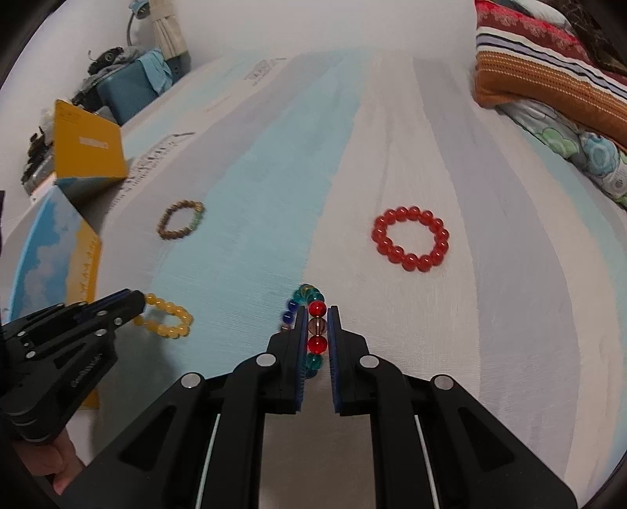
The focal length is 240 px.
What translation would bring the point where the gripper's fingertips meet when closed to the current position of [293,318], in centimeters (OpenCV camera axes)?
(-2.0, 1.0, 4.2)

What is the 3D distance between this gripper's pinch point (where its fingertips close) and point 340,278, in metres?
0.069

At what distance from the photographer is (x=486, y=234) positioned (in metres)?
0.214

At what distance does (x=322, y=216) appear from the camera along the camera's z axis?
9.31 inches

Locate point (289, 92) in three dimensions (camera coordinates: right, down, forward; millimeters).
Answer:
(-76, -402, 498)

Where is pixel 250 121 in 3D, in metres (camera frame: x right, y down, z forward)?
(-0.137, -0.264, 0.409)

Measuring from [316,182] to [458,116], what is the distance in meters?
0.428

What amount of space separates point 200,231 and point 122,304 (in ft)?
0.413

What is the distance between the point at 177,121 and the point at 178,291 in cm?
54.0

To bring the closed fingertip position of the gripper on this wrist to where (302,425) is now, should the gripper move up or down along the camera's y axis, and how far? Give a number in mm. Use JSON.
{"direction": "down", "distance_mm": 75}

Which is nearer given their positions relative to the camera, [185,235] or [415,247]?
[415,247]

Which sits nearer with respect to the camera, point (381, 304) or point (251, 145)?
point (381, 304)

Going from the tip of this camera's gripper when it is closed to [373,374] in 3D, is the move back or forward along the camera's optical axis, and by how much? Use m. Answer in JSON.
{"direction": "back", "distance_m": 0.061}

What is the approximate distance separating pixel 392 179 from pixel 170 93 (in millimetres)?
968

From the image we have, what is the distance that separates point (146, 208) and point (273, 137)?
0.736 ft

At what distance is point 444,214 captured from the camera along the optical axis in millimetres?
233

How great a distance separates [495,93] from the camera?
0.426 m

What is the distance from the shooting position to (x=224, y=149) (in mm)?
344

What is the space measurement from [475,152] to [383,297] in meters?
0.331

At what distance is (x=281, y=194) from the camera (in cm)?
26.1

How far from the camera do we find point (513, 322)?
155 mm

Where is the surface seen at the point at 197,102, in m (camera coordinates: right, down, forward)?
(-0.372, -0.462, 0.554)

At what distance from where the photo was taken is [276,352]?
0.270 feet

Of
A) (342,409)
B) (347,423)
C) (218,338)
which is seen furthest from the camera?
(218,338)

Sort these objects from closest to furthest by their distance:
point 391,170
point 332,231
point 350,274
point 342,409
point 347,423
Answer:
point 342,409
point 347,423
point 350,274
point 332,231
point 391,170

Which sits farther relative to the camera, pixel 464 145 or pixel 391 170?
pixel 464 145

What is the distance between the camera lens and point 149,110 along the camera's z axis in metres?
0.597
